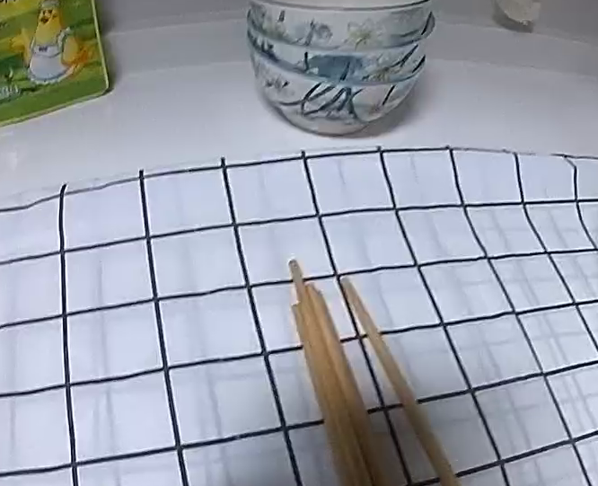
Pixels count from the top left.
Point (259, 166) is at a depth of 31.5 centimeters.
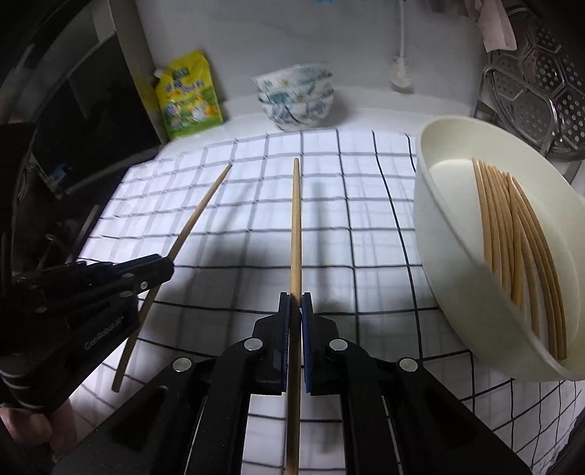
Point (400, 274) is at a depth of 16.6 centimeters.
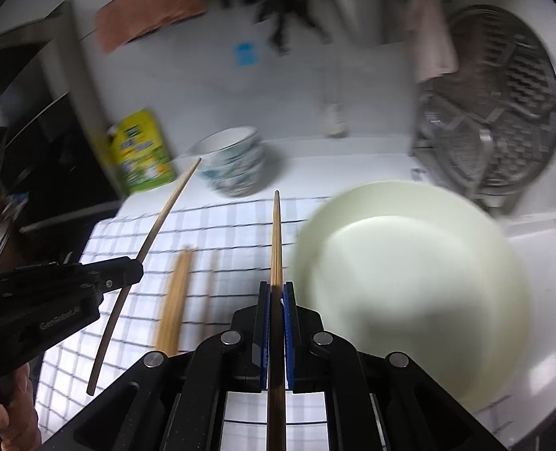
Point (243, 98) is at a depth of 41.4 centimeters.
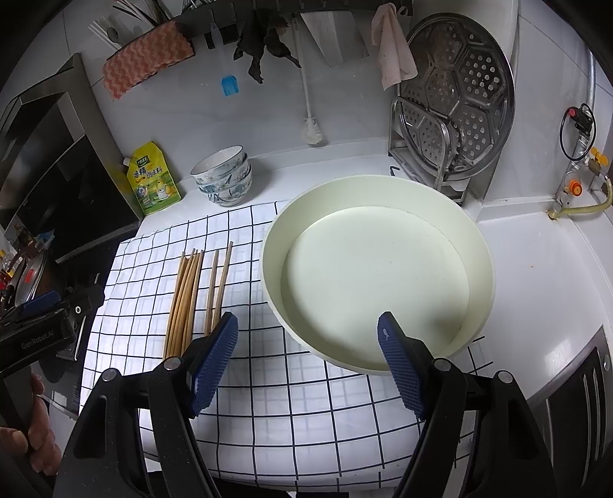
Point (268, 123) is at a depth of 44.7 centimeters.
